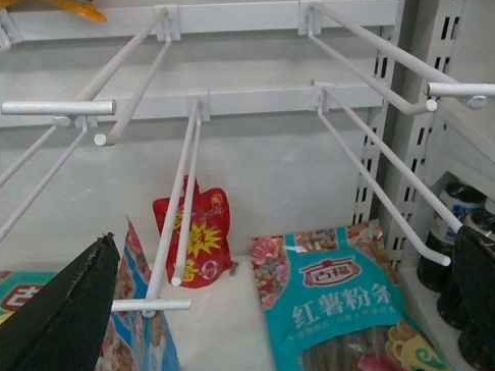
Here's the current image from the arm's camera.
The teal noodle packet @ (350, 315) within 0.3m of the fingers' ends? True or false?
False
